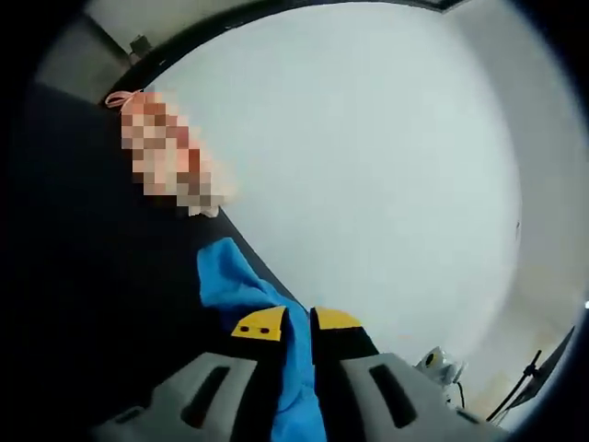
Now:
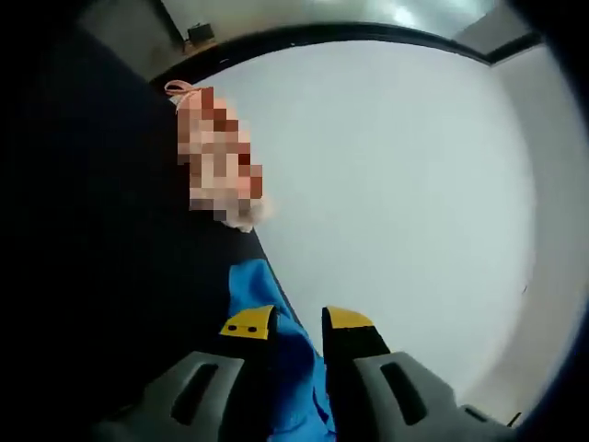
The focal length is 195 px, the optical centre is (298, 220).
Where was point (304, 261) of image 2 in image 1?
[281, 233]
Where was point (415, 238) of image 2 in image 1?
[390, 188]
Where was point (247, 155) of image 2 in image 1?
[188, 140]
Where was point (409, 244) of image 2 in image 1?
[384, 195]
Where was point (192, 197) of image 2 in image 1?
[147, 193]
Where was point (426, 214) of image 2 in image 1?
[396, 162]
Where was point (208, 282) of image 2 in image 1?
[175, 269]
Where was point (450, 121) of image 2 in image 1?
[403, 69]
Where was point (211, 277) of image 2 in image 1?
[178, 264]
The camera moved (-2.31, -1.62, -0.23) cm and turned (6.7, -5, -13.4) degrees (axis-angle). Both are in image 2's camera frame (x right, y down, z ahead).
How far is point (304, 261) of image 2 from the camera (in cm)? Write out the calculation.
Match in image 1: (281, 233)
Lens distortion: small
With the camera's turn undone = (281, 233) rotated by (-6.7, 5, 13.4) degrees = (293, 254)
Parallax in x = 293 - 304 = -11 px
Pixels from centre = 293 - 298 = -5 px
Depth = (focal length * move right - pixels from centre * move ahead) / parallax = (195 * (-2.31) - (-5) * (-0.23)) / (-11) = (-450.45 - 1.15) / (-11) = -451.6 / (-11) = 41.1 cm
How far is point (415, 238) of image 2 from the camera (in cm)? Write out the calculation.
Match in image 1: (390, 188)
Lens distortion: too large to triangulate
Depth ~ 43.1 cm
